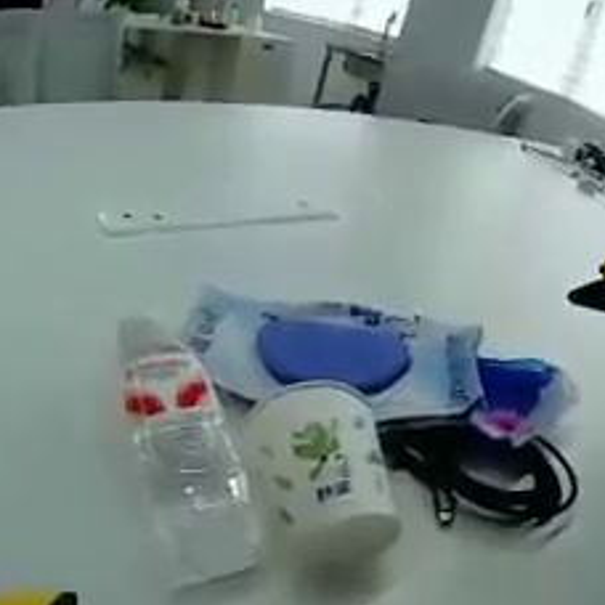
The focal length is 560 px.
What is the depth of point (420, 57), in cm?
299.2
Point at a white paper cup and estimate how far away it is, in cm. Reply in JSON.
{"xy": [314, 457], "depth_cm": 26.4}
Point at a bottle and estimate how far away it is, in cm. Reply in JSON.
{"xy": [187, 449], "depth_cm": 24.9}
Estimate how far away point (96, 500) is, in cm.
26.2
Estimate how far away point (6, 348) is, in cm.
32.6
